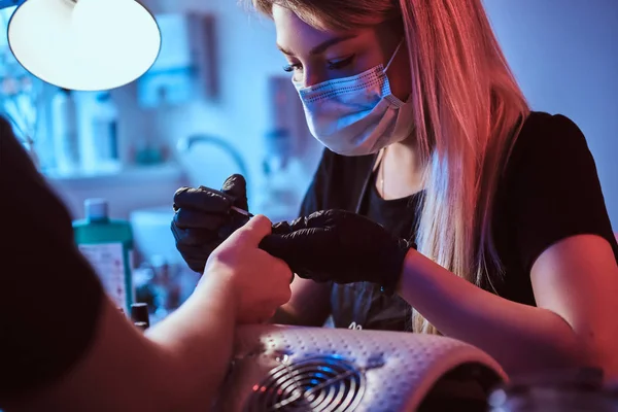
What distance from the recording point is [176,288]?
7.11 ft

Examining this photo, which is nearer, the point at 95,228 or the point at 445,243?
the point at 445,243

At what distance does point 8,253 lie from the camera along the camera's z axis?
0.44 m

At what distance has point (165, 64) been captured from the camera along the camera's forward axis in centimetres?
316

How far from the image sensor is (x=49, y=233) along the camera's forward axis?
463mm

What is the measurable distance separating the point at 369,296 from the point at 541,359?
1.28 feet

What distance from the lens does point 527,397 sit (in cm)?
42

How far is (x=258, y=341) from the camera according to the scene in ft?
2.26

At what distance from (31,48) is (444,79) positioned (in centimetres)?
66

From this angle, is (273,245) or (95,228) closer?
(273,245)

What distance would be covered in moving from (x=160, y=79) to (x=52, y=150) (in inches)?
23.6

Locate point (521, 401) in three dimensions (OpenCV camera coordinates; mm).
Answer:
(133, 122, 418)

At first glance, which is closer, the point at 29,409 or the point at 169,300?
the point at 29,409

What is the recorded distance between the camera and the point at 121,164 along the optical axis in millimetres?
3170

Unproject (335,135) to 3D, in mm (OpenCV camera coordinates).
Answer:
(47, -125, 1189)

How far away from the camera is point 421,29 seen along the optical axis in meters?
1.07

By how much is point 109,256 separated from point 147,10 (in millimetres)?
509

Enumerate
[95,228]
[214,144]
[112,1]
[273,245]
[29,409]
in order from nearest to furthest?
[29,409]
[273,245]
[112,1]
[95,228]
[214,144]

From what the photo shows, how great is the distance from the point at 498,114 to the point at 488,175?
12 cm

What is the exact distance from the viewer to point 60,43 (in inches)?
42.7

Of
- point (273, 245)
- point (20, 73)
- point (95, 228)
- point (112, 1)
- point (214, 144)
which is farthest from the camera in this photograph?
point (214, 144)

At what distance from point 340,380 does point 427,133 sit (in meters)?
0.67

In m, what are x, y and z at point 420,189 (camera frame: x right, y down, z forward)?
(0.21, -0.03, 1.24)
